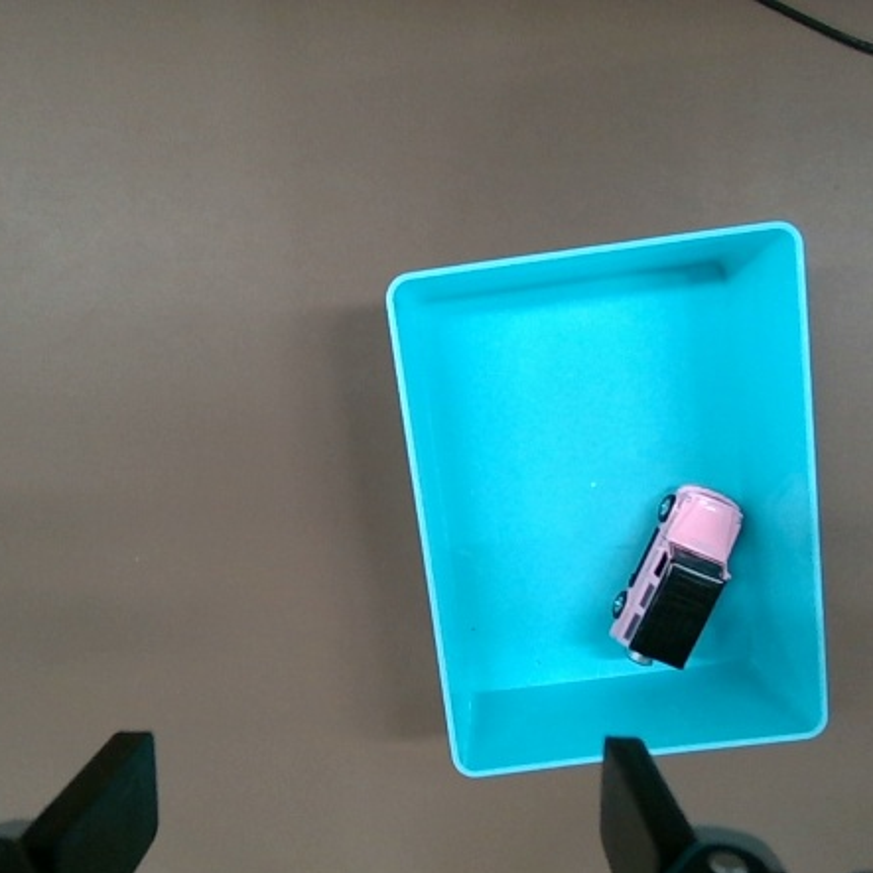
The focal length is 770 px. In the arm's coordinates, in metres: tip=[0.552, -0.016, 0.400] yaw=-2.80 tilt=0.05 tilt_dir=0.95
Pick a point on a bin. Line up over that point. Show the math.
Bin: at (428, 517)
Going straight down, the gripper lands at: (435, 486)
Gap right in the picture ≈ -0.003 m
Gap up in the picture ≈ -0.013 m
Picture right, in the arm's axes = (cos(yaw), sin(yaw)) = (cos(-2.80), sin(-2.80)) = (-0.942, -0.335)
Picture up, in the arm's axes = (-sin(yaw), cos(yaw)) = (0.335, -0.942)
Move = gap right × picture right + gap up × picture up = -0.003 × (-0.942, -0.335) + (-0.013) × (0.335, -0.942) = (-0.002, 0.013) m
Goal = tip + move = (0.552, -0.016) + (-0.002, 0.013) = (0.550, -0.003) m
Length of the move = √((-0.002)² + 0.013²) = 0.013 m
Already lined up (within 0.02 m)? 0.013 < 0.02, so yes
